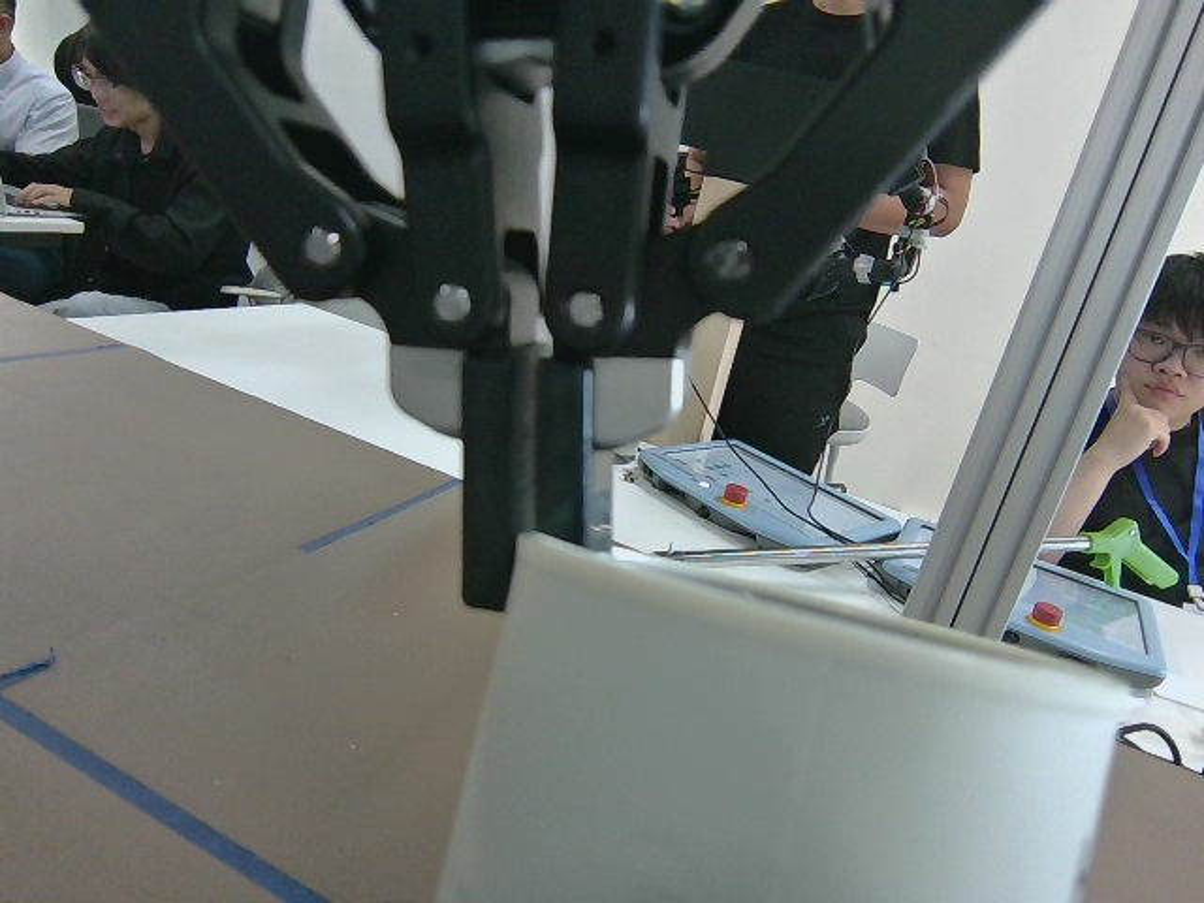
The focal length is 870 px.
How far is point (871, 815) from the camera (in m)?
0.09
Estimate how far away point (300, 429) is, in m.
0.78
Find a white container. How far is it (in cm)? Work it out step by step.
Pixel: (691, 738)
Edges: (482, 717), (1092, 843)
Span in the image = sqrt((1092 - 482)**2 + (843 - 717)**2) = 623 px
True span ~ 7.0 cm
Depth = focal length * true span / span in the image = 870 * 7.0 / 623 = 9.8 cm
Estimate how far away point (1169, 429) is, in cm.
131.1
